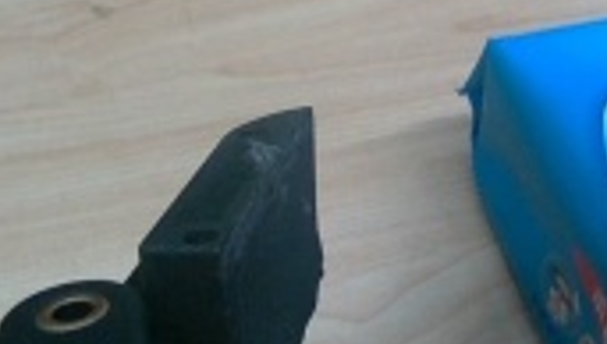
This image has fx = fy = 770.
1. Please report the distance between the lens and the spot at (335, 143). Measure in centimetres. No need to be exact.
Approximately 26 centimetres.
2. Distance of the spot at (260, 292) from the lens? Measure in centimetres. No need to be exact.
Looks like 8 centimetres.
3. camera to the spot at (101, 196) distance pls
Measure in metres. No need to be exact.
Close to 0.26 metres.
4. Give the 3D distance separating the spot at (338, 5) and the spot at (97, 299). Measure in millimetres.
Roughly 247 millimetres in a straight line.
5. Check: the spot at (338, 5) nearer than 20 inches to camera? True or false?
True.
